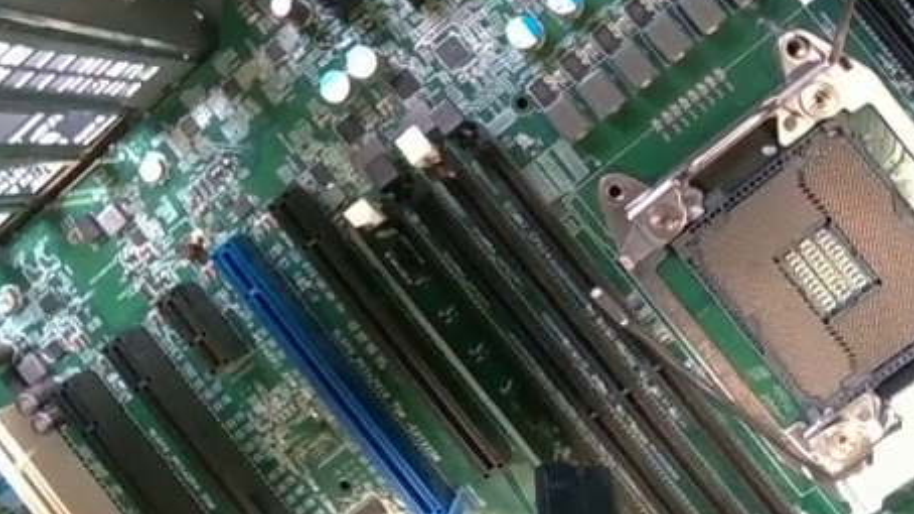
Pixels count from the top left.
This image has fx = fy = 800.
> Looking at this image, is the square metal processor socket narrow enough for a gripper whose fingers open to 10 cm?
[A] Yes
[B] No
[A] Yes
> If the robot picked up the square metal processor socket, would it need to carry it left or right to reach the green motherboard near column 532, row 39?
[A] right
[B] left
[B] left
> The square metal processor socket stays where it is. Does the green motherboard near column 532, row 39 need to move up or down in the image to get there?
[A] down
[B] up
[A] down
